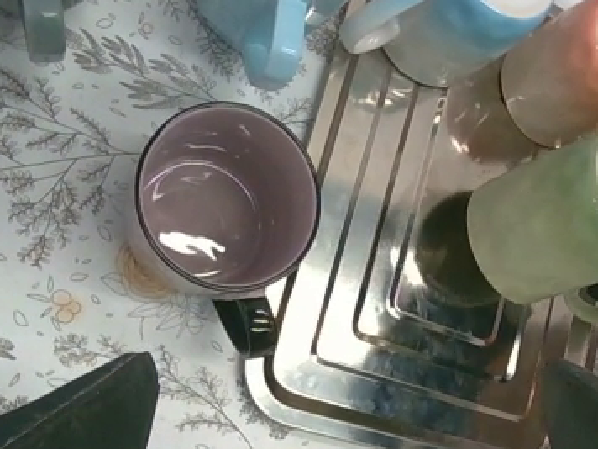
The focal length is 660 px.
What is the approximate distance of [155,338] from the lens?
377mm

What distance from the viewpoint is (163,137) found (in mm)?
312

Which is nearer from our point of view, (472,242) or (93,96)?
(93,96)

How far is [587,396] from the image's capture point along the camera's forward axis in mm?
116

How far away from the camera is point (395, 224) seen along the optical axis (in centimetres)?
43.9

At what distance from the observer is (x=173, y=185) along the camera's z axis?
15.02 inches

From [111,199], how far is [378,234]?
6.56 inches

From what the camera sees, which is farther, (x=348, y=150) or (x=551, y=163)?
(x=348, y=150)

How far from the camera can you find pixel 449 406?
0.433 m

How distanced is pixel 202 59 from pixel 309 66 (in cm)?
6.9

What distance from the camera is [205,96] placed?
409 mm

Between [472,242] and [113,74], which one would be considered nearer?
[113,74]

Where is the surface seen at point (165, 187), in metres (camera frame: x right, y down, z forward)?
(-0.074, -0.020, 0.379)

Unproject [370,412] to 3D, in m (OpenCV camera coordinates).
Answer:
(0.046, 0.121, 0.412)

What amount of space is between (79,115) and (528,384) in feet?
1.130

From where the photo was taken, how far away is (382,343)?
0.424 metres

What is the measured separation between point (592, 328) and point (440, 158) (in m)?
0.177

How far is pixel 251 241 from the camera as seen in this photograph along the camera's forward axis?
39.4 centimetres

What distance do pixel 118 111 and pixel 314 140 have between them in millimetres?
117

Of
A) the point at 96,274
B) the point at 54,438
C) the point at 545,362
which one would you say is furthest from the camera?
the point at 545,362

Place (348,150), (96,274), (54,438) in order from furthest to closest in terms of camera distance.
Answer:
(348,150)
(96,274)
(54,438)

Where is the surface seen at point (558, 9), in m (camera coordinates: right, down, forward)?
(0.200, -0.165, 0.509)

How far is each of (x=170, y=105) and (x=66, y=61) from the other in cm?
5.9
